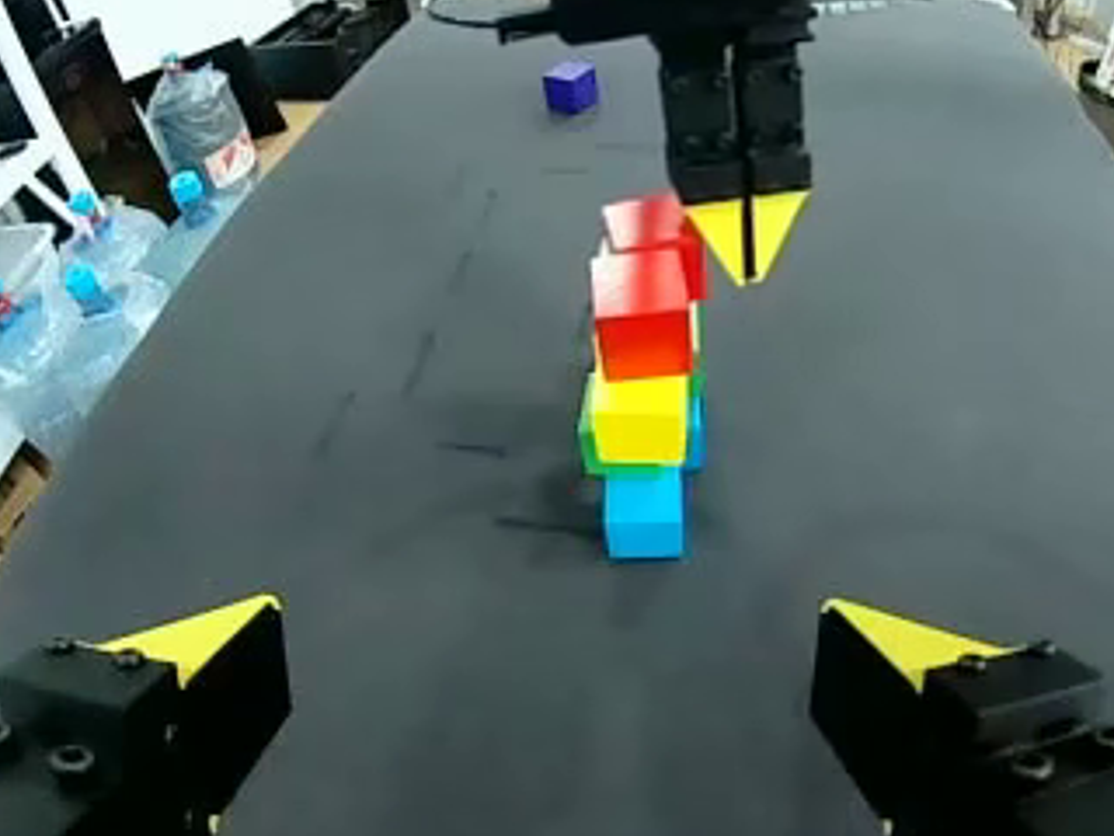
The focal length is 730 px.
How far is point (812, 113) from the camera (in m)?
0.517
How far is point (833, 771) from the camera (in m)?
0.216
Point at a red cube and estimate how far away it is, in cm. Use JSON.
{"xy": [638, 290], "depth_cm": 23.2}
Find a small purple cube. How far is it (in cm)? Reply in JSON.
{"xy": [569, 85], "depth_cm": 54.1}
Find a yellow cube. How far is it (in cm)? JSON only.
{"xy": [638, 416], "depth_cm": 24.0}
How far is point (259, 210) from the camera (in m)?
0.536
